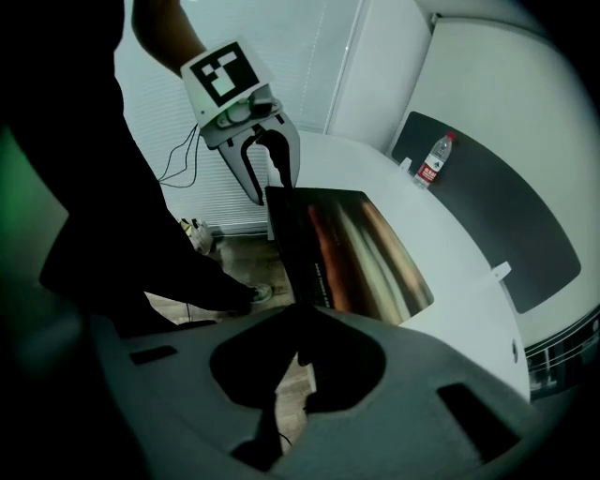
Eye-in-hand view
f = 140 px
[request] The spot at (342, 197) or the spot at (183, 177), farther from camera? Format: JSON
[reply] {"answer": "spot at (183, 177)"}
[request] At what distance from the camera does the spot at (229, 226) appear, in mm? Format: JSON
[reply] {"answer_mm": 1117}
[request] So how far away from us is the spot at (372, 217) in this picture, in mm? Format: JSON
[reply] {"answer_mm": 234}
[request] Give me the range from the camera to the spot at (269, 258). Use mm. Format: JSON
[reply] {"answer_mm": 1152}
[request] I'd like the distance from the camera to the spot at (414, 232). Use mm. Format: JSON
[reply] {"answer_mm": 250}
